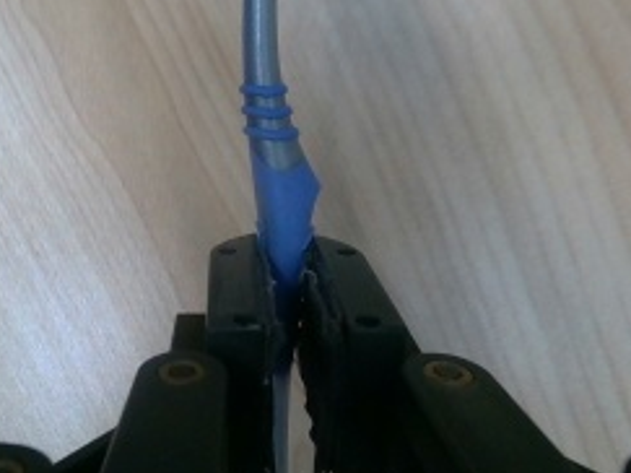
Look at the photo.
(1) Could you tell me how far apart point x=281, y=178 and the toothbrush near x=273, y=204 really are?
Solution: about 0.2 in
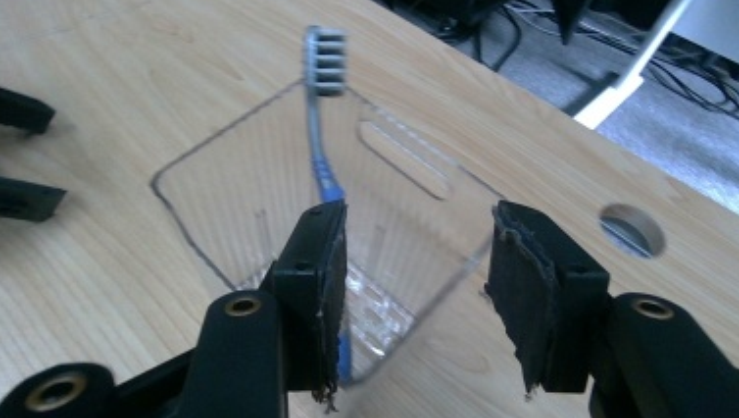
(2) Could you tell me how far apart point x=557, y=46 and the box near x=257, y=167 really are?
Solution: about 69.0 in
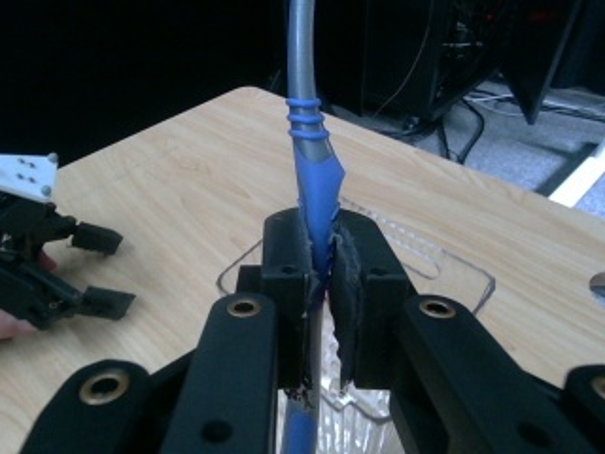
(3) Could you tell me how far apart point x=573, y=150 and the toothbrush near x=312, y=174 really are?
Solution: about 70.1 in
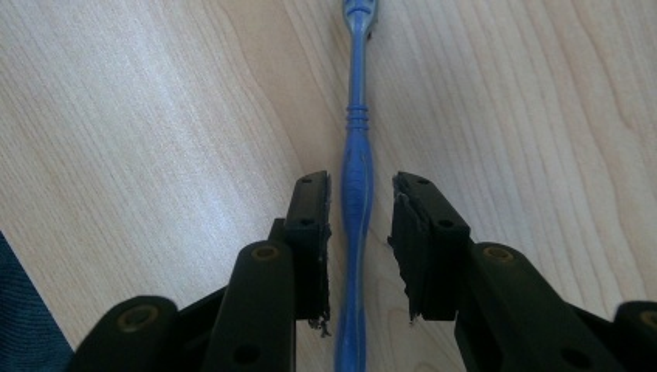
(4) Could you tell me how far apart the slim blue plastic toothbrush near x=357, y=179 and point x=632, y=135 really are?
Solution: about 5.0 in
